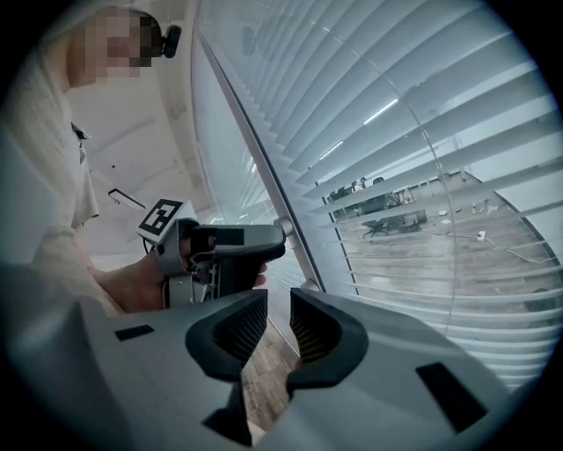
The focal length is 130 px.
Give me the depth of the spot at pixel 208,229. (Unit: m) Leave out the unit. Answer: 0.139
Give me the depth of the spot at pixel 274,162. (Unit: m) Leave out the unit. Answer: 0.172
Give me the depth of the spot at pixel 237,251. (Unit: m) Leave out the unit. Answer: 0.135
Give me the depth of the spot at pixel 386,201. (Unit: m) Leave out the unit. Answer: 0.096
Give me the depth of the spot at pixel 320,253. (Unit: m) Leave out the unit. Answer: 0.171
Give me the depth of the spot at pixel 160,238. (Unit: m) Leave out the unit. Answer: 0.117
